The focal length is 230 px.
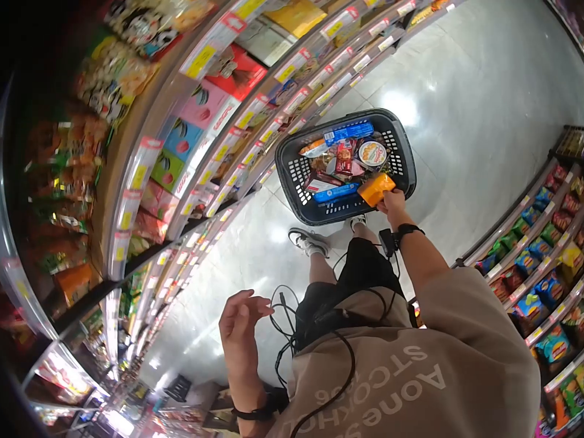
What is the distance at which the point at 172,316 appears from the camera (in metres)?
2.095

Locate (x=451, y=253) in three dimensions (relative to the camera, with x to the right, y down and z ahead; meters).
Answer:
(1.060, 0.228, 1.213)

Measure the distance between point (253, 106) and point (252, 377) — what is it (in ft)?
1.765

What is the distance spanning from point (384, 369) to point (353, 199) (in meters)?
0.859

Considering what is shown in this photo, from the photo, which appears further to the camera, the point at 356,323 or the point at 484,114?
the point at 484,114

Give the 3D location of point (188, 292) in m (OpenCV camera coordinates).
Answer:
(-0.971, 0.665, 1.843)

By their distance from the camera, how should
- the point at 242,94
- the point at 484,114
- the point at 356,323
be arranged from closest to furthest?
the point at 242,94 < the point at 356,323 < the point at 484,114

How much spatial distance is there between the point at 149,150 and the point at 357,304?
54.9cm

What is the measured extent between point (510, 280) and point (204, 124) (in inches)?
58.85

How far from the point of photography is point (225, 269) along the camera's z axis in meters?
1.654

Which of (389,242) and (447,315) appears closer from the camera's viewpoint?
(447,315)

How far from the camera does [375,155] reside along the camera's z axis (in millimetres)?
866

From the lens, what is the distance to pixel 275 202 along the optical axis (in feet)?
4.669

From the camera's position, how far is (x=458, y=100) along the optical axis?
2.994ft

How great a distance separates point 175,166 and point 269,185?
0.926 metres

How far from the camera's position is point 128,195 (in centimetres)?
29.8

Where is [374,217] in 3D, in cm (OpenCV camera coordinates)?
(50.5, -0.9, 131.6)

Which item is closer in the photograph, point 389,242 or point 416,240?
point 416,240

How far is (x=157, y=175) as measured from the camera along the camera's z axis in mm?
492

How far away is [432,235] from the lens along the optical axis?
1253 millimetres

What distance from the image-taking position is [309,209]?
3.105 feet

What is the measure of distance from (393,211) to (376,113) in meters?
0.419

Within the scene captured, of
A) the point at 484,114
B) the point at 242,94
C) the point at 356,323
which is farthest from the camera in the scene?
the point at 484,114
